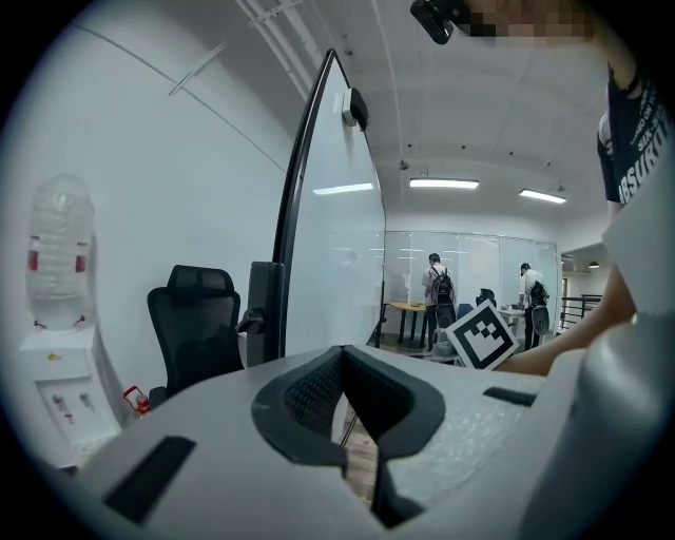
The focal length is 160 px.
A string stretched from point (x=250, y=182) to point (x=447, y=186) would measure 120.9 in.
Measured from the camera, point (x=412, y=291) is 130.9 in away.
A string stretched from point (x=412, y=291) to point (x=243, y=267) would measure 129.5 in.
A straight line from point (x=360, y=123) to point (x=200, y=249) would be 41.7 in long.
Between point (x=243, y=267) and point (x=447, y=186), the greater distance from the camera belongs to point (x=447, y=186).
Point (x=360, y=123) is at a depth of 12.0 in.
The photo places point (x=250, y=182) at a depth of 43.7 in.
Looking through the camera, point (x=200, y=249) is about 31.7 in away.
